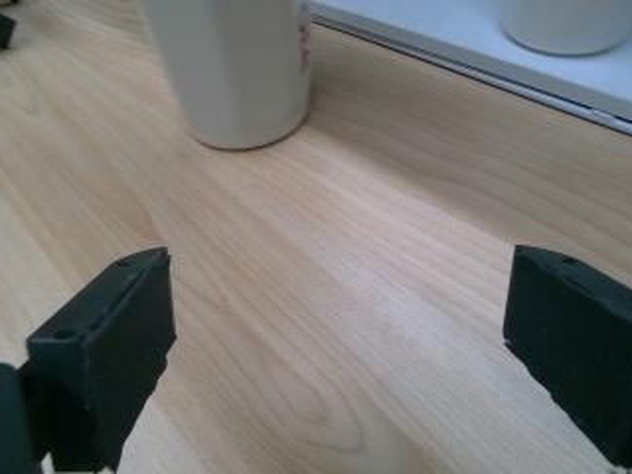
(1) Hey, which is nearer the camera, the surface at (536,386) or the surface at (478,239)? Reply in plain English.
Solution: The surface at (536,386) is nearer the lens.
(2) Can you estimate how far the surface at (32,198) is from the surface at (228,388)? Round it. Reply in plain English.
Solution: The distance is about 15 cm.
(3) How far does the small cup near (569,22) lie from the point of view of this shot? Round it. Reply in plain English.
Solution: Approximately 22 cm.
